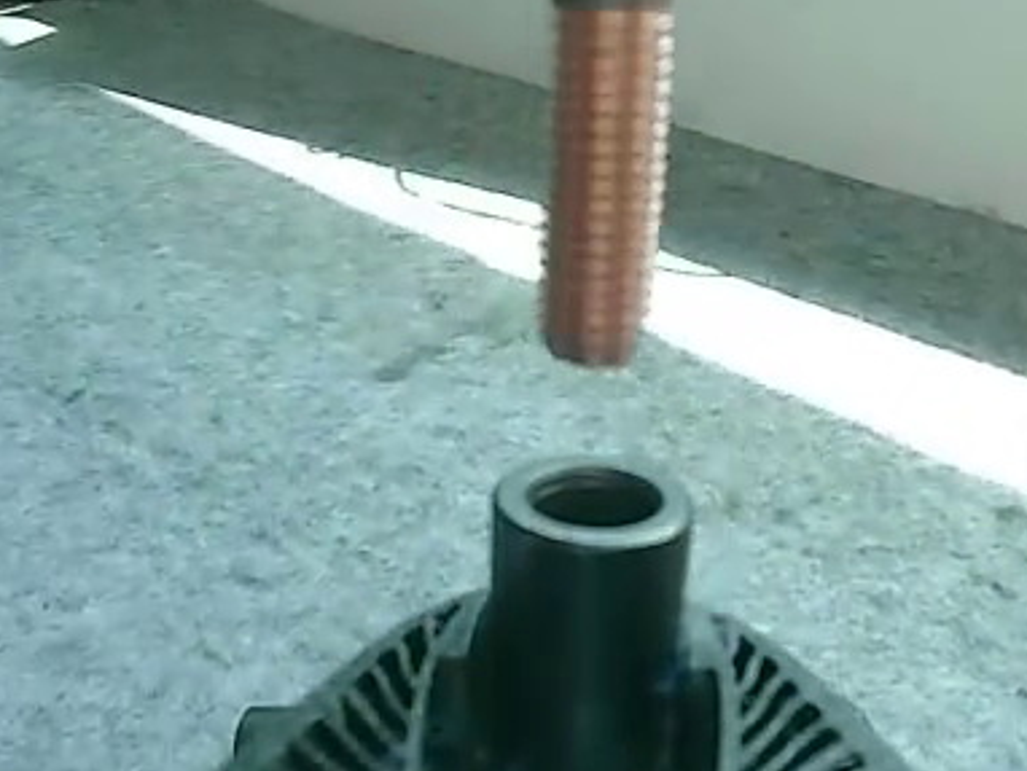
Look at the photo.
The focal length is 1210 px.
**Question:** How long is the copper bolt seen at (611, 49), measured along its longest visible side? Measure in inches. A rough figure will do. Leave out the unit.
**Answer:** 1

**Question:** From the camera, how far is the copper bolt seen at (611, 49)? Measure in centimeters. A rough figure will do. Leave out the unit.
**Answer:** 9

